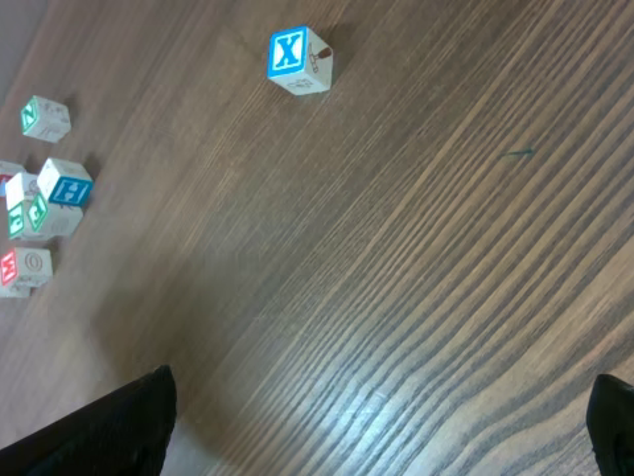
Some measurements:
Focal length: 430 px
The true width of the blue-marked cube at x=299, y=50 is 1.6 in.
